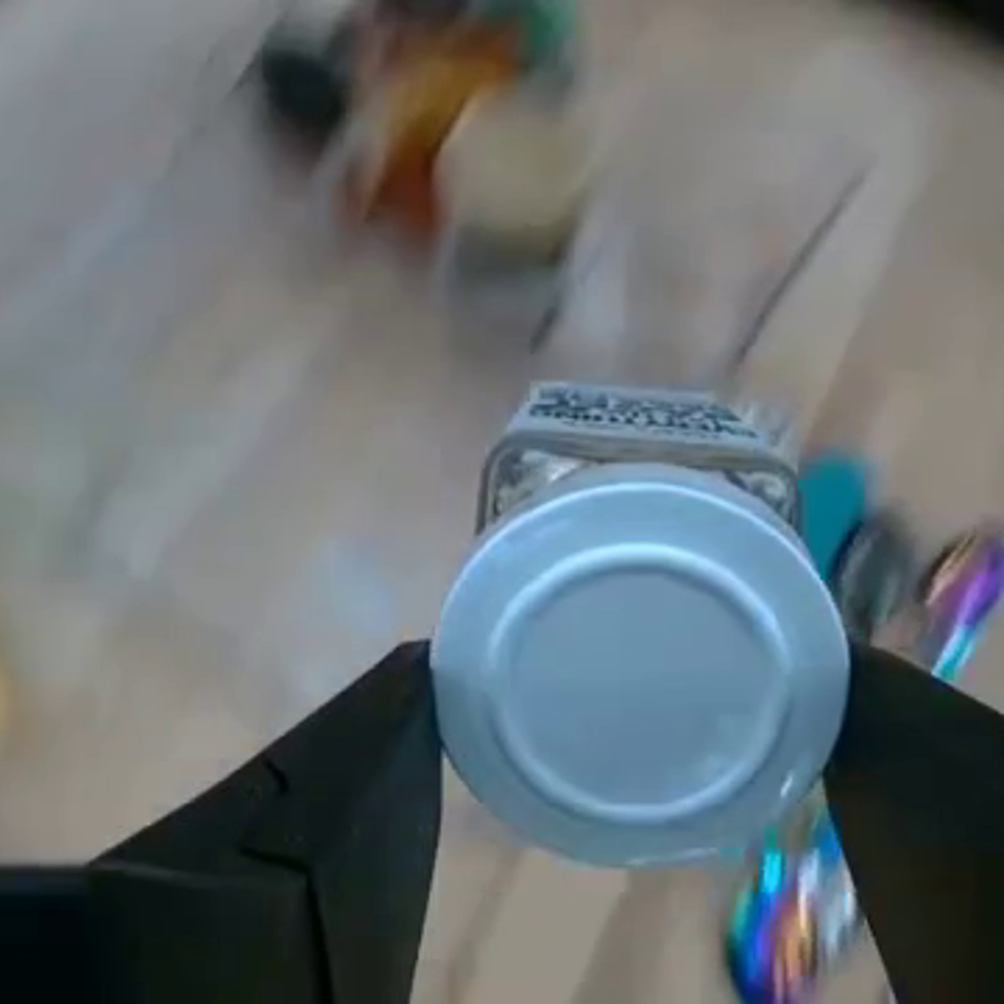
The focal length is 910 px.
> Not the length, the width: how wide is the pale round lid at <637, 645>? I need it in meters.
~0.044 meters
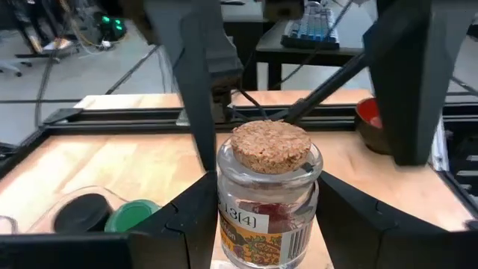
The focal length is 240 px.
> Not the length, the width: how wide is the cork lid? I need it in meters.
~0.029 meters
